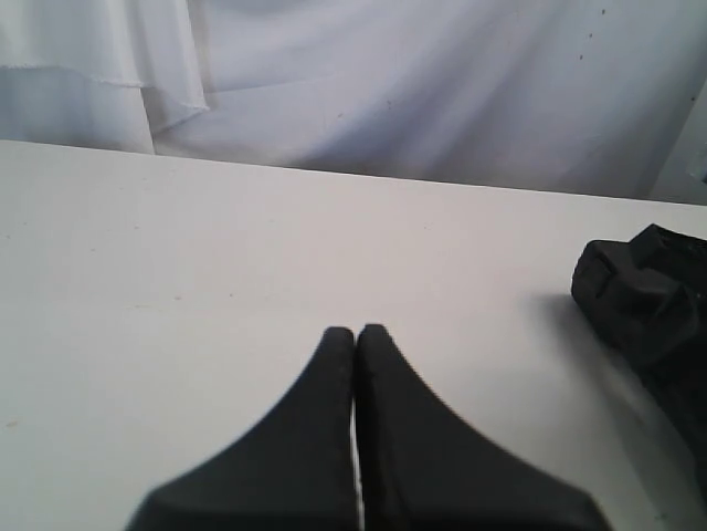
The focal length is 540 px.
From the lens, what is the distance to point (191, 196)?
610 millimetres

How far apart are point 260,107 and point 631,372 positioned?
2.088 feet

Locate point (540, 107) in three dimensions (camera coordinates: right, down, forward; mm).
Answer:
(294, -207, 851)

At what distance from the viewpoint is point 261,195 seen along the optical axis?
0.625m

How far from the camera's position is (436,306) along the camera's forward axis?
461 millimetres

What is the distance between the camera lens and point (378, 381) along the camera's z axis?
91 mm

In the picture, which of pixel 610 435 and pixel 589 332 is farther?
pixel 589 332

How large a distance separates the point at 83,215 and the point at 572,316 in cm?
47.7

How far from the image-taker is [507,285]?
0.497 metres

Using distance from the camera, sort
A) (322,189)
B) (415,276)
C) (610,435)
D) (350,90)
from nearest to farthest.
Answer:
(610,435)
(415,276)
(322,189)
(350,90)

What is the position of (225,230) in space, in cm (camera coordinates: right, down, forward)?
(-12.7, -1.0, 54.9)

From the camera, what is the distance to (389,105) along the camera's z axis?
2.726ft

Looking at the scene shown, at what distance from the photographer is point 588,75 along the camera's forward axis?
82.7 centimetres

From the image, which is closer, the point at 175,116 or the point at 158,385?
the point at 158,385

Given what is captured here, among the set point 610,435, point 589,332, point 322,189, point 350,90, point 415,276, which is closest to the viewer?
point 610,435

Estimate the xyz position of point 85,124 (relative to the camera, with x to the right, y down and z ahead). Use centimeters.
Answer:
(-39.5, -17.2, 81.4)

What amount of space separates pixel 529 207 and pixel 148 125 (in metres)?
0.570

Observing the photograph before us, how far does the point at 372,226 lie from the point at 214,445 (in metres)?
0.304

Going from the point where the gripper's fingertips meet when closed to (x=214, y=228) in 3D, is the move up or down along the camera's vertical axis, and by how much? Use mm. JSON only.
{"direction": "up", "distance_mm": 44}

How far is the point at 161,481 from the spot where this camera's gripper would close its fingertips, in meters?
0.236

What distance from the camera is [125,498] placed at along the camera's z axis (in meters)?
0.294

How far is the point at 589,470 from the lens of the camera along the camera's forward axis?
0.329m

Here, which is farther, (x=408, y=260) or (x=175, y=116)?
(x=175, y=116)

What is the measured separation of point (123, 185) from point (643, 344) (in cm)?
53.7

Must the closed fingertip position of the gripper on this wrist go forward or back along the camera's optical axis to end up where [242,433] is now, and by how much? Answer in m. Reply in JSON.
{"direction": "forward", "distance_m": 0.214}

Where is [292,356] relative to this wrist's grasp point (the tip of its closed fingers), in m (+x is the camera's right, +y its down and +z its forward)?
(-0.045, 0.052, 0.276)

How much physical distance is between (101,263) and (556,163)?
709mm
